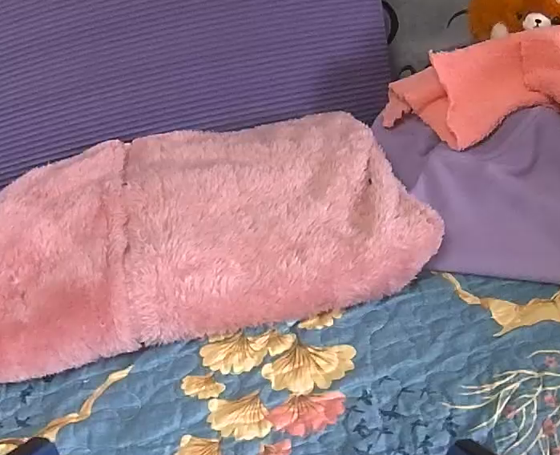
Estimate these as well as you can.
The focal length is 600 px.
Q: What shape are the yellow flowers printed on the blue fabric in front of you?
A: Fan-shaped
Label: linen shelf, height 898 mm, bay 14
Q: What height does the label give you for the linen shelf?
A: The label gives a height of 898 mm.
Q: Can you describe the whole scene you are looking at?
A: A fluffy pink piece of fabric lies on a blue fabric printed with flowers and branches. Behind it is a ridged purple surface, and to the right are a smooth light purple fabric and a coral-coloured cloth. Part of an orange-brown plush toy shows in the top right corner.
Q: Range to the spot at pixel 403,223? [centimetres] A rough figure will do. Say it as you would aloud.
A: Forty-four centimetres
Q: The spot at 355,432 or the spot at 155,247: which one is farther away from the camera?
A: The spot at 155,247
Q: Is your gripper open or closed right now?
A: Open
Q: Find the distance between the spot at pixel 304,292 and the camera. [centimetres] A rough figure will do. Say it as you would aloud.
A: Forty-two centimetres
